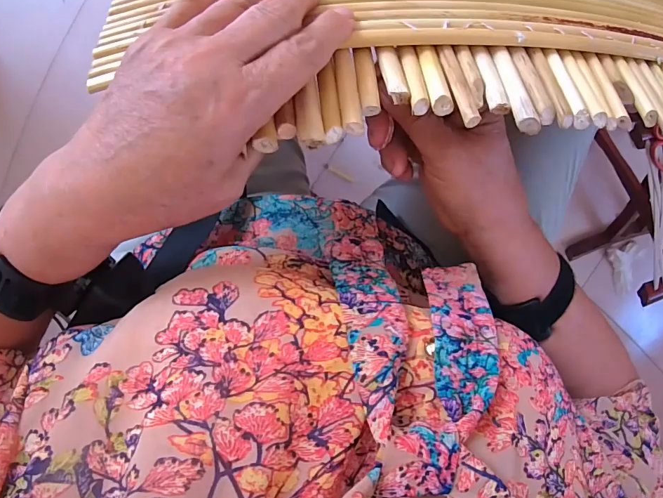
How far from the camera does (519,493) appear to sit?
149 mm

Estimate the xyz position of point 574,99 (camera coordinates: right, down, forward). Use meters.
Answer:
(0.120, -0.070, 0.177)

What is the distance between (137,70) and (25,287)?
0.378 ft

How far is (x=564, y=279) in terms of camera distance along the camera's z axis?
26.4 cm

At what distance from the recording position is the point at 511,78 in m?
0.181

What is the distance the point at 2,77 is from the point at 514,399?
1.115 m

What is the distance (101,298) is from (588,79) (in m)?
0.269

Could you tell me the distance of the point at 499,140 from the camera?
218 mm

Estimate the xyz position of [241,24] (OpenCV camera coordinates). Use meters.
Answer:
(-0.034, -0.090, 0.153)

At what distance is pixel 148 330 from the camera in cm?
16.8

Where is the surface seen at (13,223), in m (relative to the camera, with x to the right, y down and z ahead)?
(-0.141, -0.011, 0.155)

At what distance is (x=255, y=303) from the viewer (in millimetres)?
179

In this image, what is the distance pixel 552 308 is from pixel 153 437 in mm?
248

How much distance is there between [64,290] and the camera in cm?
19.2

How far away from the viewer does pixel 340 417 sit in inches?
6.17

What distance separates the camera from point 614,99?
17.6 centimetres
